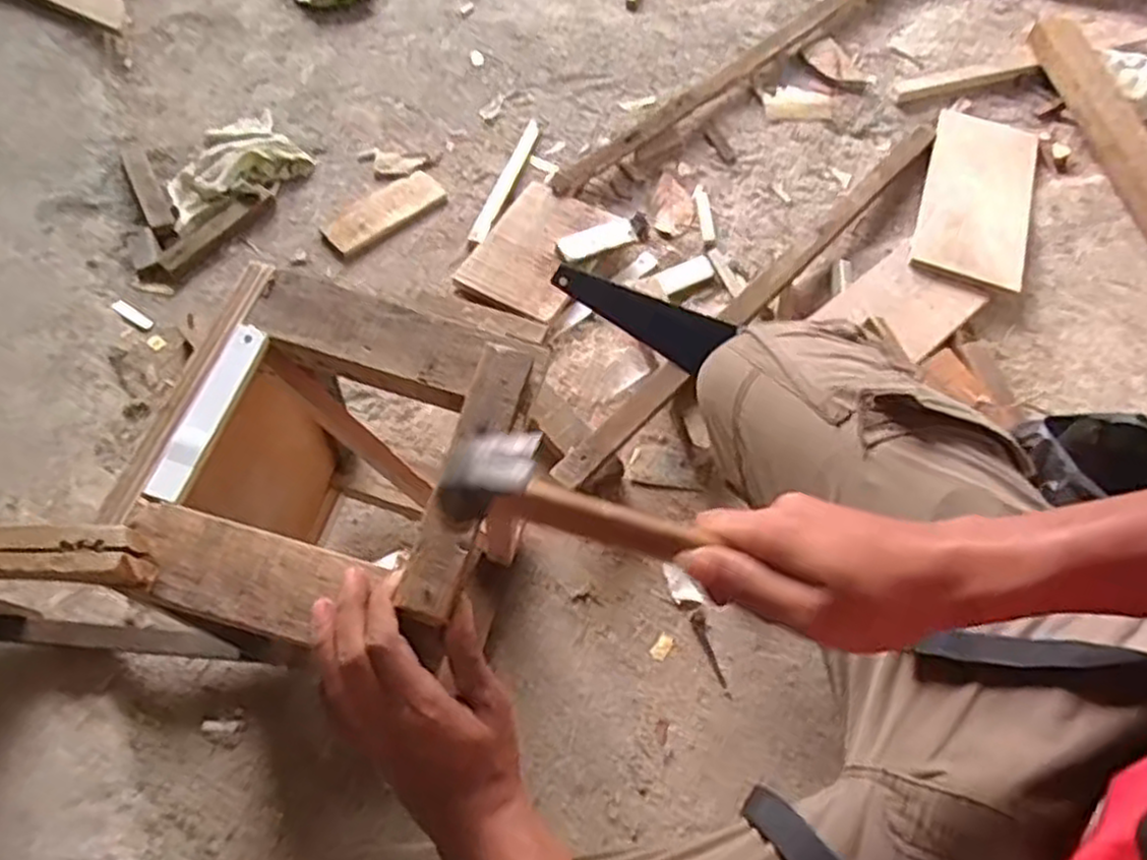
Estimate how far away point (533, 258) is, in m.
0.975
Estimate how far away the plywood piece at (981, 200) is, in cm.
98.9
